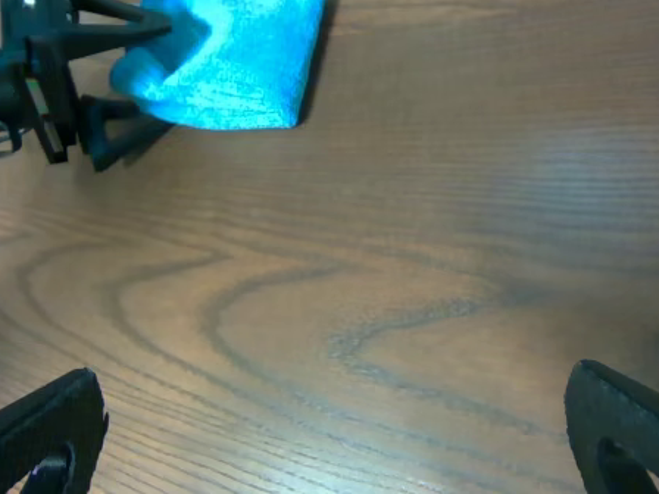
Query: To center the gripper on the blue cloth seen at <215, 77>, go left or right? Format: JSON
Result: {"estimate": "left"}
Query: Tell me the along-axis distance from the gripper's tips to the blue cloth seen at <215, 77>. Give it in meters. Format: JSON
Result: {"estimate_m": 0.266}
